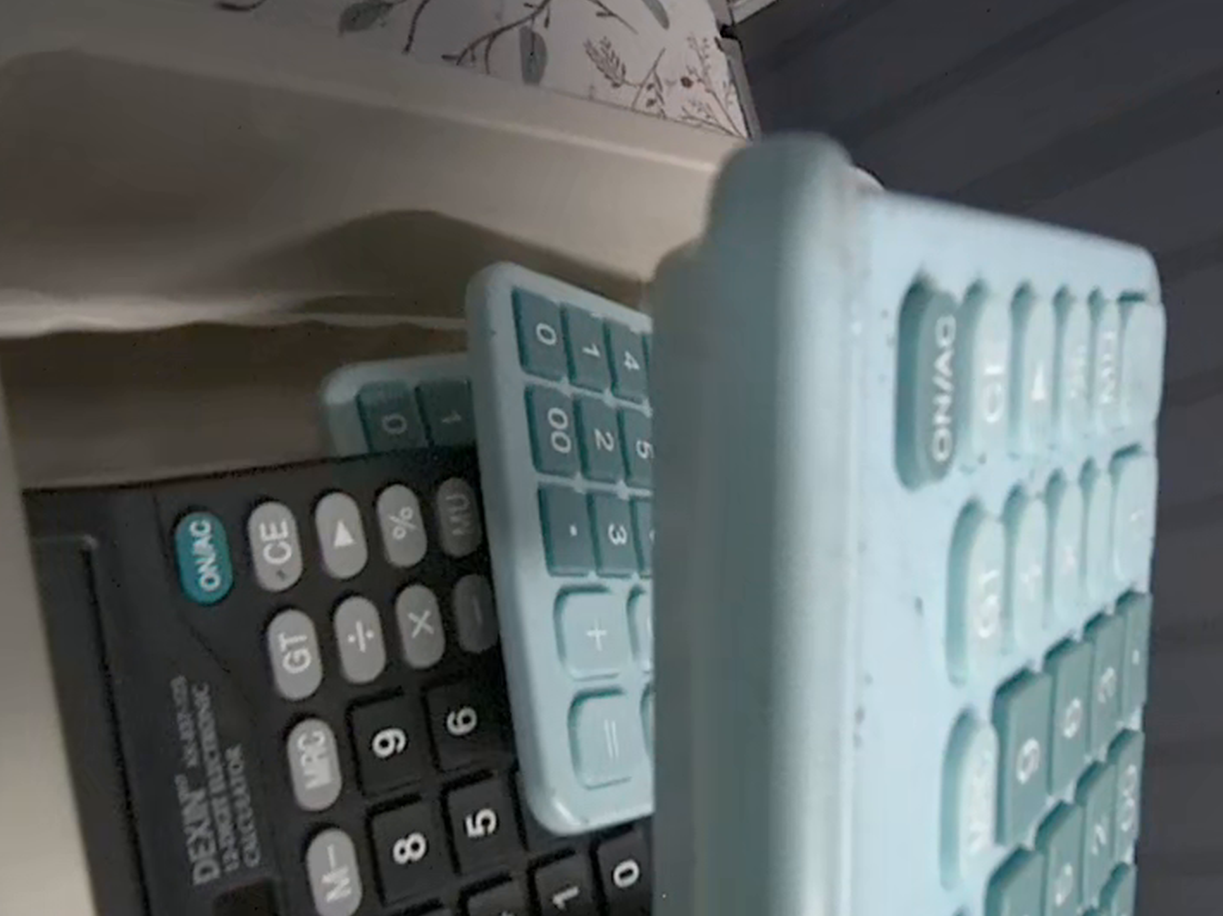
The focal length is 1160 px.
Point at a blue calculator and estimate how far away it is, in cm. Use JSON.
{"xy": [557, 345], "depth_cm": 26.0}
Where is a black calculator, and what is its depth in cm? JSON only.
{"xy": [338, 897], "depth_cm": 22.8}
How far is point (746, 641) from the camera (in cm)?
7.0
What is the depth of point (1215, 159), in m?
0.538
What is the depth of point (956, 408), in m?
0.102
